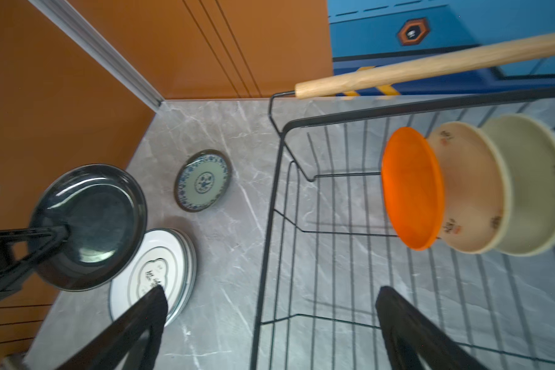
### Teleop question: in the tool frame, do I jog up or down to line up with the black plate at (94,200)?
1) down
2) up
1) down

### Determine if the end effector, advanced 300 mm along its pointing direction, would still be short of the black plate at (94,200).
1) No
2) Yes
1) No

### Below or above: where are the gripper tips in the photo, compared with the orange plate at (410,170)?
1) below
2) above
1) below

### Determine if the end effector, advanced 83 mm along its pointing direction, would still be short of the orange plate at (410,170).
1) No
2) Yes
2) Yes

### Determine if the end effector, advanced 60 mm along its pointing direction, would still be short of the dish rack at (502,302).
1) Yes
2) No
1) Yes

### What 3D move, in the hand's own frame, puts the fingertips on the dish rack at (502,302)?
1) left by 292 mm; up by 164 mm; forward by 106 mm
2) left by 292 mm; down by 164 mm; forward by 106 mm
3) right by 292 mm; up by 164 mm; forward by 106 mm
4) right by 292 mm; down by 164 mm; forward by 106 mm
4) right by 292 mm; down by 164 mm; forward by 106 mm

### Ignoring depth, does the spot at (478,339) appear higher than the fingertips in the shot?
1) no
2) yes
1) no

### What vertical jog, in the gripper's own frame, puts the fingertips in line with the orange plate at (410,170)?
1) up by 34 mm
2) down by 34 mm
2) down by 34 mm

